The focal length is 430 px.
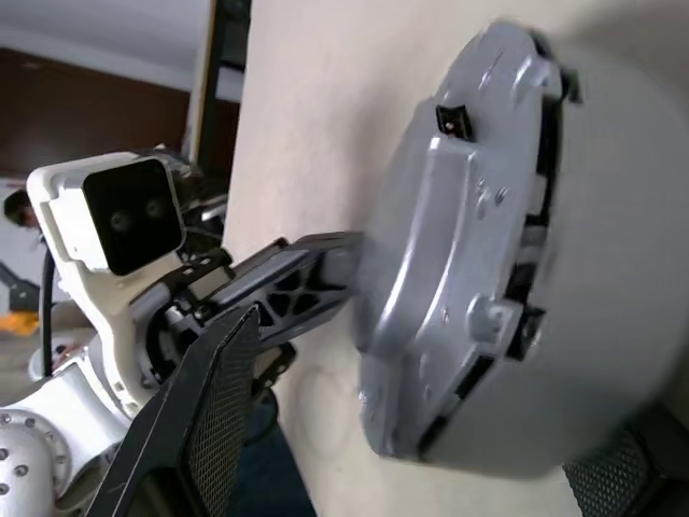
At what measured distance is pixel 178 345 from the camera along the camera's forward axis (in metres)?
0.157

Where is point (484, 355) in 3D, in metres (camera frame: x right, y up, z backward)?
(0.020, -0.014, -0.060)

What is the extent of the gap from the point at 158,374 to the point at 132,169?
7.9 cm

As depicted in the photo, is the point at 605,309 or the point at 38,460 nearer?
the point at 605,309

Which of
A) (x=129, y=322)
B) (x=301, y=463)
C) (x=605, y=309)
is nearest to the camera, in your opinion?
(x=605, y=309)

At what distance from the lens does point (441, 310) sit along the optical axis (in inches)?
2.72

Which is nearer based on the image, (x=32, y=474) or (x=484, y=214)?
(x=484, y=214)

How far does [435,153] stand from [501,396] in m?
0.040

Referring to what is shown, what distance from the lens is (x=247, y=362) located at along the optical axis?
0.089 meters

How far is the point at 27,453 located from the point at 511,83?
239mm

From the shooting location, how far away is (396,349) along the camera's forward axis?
0.257 feet

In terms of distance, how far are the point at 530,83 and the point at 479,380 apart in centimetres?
4.5

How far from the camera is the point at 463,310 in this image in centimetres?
6.3

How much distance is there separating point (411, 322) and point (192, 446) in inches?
1.58

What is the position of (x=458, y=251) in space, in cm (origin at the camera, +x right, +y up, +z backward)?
(1.9, 0.1, -6.9)

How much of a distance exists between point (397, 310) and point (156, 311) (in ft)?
0.386

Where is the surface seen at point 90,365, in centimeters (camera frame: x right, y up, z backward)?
(-11.1, -4.8, -18.4)

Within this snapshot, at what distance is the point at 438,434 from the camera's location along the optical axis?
7.0cm

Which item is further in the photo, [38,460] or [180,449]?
[38,460]

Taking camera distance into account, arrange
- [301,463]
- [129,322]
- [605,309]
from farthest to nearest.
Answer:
[301,463], [129,322], [605,309]

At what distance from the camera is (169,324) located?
6.24 inches

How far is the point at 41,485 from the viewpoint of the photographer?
189mm

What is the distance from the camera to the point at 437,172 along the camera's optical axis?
0.229 ft
